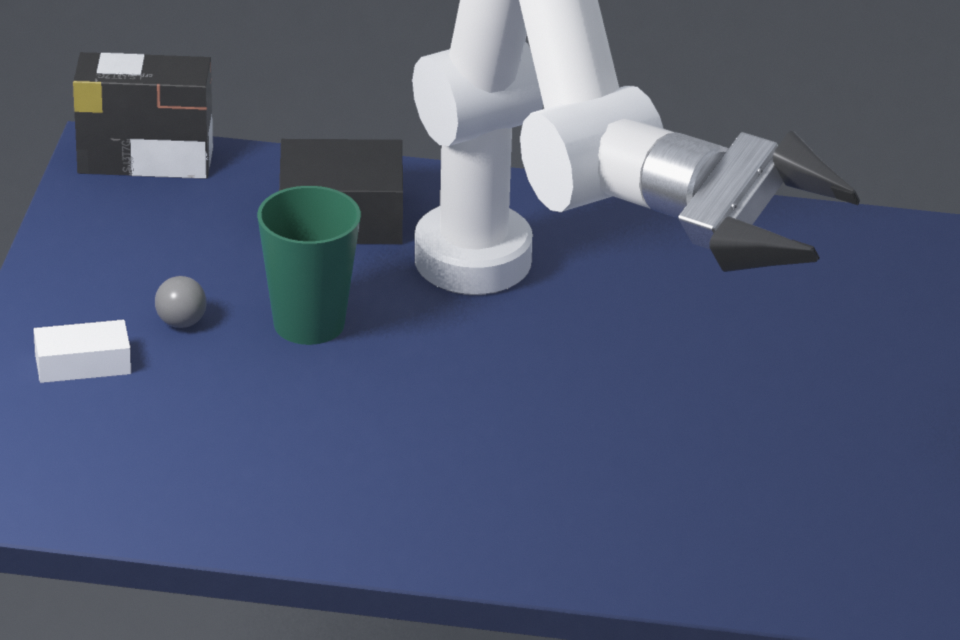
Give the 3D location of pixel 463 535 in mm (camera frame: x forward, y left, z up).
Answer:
(2782, 13, -166)

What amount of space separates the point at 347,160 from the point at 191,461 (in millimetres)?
374

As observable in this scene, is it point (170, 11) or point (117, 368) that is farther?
point (170, 11)

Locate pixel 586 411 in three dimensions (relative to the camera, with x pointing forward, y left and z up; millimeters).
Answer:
(2914, -86, -74)

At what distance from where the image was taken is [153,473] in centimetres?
283.4

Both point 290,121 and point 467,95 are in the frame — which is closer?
point 467,95

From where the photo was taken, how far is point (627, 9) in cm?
509.1

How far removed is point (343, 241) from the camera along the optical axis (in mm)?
2917

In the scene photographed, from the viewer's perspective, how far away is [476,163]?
2984 millimetres

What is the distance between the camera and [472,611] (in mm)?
2726

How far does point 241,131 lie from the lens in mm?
4808

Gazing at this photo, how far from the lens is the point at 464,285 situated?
3.031 meters

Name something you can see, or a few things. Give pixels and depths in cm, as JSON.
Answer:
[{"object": "cup", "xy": [309, 260], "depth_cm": 291.5}, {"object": "block", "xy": [82, 351], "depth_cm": 291.8}]

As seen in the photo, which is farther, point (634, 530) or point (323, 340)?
point (323, 340)

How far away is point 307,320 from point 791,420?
404mm

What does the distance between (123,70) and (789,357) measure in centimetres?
63.6

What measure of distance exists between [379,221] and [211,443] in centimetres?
31.1

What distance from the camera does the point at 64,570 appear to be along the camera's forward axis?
9.067 feet
